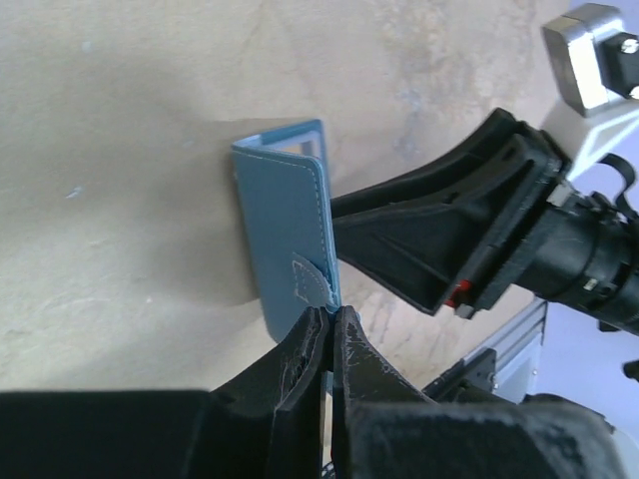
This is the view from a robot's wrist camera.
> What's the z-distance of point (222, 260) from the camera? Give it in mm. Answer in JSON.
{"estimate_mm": 240}
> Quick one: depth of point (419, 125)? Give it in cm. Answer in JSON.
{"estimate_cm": 34.3}
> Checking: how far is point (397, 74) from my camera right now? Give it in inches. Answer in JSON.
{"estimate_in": 12.3}
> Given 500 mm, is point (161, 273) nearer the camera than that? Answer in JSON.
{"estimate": true}
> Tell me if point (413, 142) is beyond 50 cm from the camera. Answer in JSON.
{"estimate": false}
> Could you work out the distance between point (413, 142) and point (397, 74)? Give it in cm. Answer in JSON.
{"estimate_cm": 5.6}
